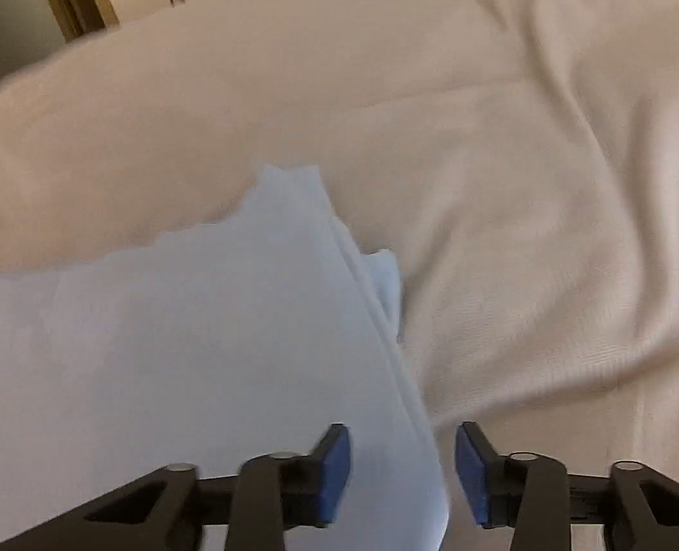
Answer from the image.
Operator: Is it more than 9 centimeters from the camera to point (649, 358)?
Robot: Yes
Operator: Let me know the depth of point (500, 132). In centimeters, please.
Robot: 31.6
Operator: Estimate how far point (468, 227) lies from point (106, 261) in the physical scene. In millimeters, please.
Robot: 268
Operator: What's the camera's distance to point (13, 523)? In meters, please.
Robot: 0.202
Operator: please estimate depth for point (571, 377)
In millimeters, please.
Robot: 189
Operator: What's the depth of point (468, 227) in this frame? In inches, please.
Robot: 10.4
